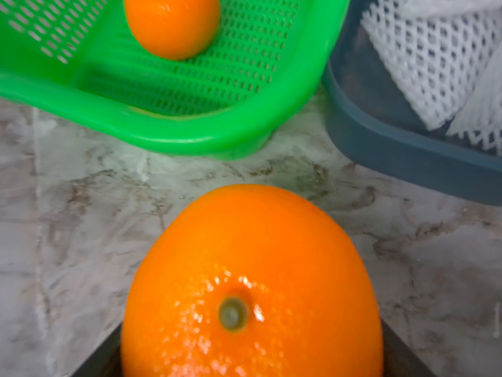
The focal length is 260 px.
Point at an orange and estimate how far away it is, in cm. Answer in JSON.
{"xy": [253, 310], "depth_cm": 5.7}
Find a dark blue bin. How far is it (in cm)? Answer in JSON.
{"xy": [375, 128], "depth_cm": 12.1}
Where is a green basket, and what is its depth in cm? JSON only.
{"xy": [12, 22], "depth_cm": 19.8}
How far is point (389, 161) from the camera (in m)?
0.15
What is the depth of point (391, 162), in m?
0.15
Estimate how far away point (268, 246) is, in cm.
6.3
